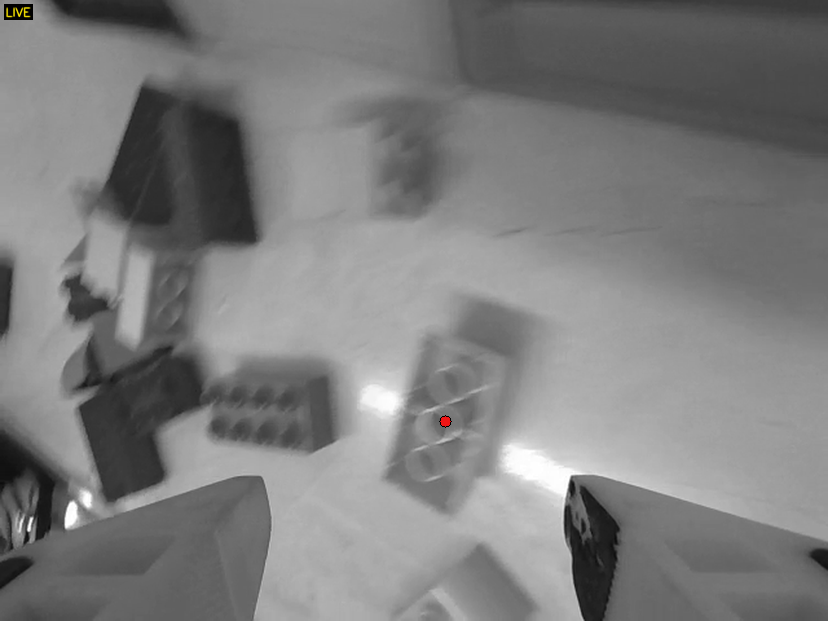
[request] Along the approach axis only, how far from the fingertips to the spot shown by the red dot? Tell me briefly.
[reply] Around 7.9cm forward.
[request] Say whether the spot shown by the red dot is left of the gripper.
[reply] No
